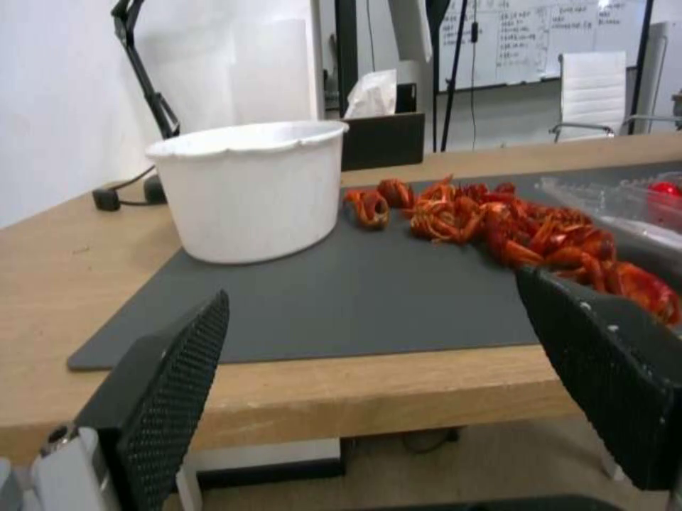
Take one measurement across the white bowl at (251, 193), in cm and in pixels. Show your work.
True size ≈ 17.9 cm
Edges: (168, 201), (340, 185)
Size in pixels = √((340 - 168)² + (201 - 185)²) = 173 px
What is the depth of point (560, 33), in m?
2.392
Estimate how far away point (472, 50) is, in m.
2.401
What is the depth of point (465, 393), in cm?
19.1
